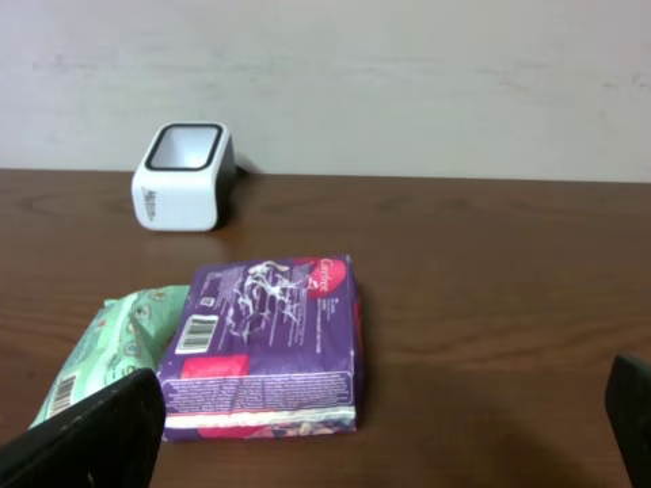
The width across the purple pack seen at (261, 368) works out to 111 mm.
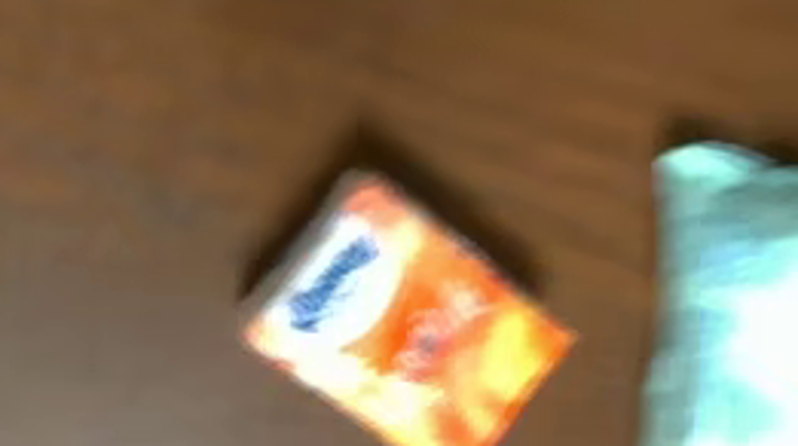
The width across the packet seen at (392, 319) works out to 73 mm.
